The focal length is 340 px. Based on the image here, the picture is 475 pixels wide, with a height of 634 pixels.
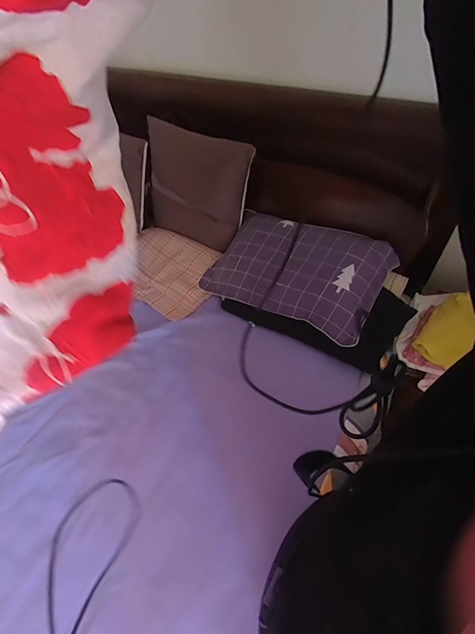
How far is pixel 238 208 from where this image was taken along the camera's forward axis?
123.1 centimetres

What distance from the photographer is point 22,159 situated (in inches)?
24.40

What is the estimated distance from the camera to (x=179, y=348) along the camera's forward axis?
1.07 metres

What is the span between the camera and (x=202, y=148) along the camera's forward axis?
3.732 ft

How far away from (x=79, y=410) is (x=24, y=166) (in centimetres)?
66.6

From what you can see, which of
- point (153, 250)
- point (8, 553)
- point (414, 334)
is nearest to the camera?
point (8, 553)

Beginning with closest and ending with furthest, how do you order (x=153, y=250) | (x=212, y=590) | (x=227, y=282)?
1. (x=212, y=590)
2. (x=227, y=282)
3. (x=153, y=250)

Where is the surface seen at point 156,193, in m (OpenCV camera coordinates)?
(-0.315, -0.478, 1.316)

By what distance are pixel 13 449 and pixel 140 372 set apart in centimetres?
38.6

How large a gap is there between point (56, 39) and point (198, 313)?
80.0cm

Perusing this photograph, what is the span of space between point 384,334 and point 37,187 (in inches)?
38.12

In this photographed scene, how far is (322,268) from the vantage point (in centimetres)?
103.3

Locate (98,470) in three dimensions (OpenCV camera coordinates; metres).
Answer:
(-0.329, 0.362, 0.803)

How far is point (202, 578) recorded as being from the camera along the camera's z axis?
69.4 cm

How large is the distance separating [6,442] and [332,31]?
130.5 centimetres

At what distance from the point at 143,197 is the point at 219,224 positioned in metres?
0.35

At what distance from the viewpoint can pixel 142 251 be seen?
1.34m

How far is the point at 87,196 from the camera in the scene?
0.73m

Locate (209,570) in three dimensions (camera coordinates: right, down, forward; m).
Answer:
(-0.058, 0.523, 0.699)

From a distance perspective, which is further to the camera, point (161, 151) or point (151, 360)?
point (161, 151)

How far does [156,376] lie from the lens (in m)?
1.02

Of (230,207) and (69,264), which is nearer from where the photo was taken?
(69,264)

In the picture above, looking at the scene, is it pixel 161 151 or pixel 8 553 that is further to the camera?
pixel 161 151
